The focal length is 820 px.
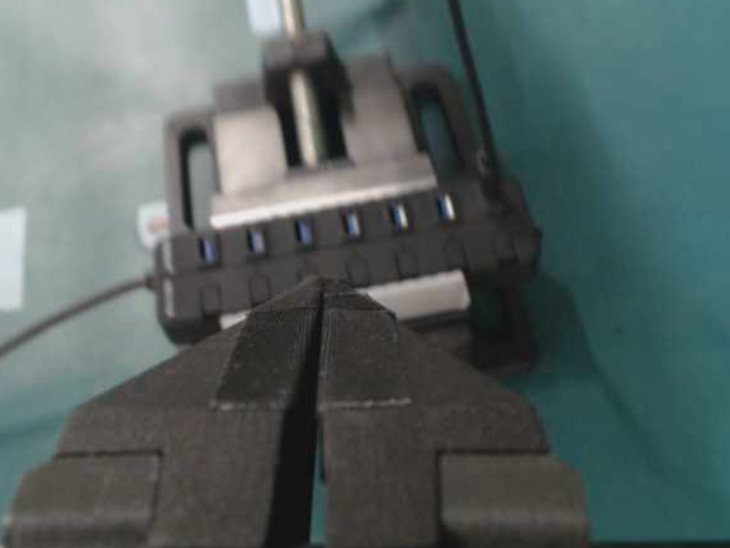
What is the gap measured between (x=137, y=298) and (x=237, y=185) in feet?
0.250

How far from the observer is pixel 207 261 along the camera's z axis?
13.80 inches

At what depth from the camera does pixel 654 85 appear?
0.460 m

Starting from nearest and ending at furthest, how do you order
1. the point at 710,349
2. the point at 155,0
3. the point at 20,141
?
the point at 710,349
the point at 20,141
the point at 155,0

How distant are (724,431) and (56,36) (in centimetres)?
44.1

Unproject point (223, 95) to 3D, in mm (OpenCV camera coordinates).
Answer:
(-76, -96, 444)

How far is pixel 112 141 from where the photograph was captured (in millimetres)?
467

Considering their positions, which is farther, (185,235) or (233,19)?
(233,19)

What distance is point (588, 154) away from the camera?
0.439 meters

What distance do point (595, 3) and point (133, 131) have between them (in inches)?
11.14

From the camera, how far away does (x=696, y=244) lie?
0.406 m

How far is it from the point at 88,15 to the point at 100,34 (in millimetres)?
21

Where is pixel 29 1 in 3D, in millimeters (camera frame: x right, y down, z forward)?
(-218, -177, 535)

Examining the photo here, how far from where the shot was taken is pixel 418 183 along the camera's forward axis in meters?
0.369

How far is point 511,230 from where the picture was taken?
352 mm

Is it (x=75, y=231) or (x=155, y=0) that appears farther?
(x=155, y=0)

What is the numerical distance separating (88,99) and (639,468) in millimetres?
362

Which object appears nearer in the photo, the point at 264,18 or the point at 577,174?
the point at 577,174

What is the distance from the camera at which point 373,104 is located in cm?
43.0

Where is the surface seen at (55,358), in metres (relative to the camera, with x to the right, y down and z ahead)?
(-0.151, 0.041, 0.398)

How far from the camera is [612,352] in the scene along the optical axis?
380mm

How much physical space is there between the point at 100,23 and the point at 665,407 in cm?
40.1

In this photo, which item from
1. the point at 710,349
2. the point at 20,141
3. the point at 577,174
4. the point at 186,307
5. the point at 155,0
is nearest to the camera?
the point at 186,307
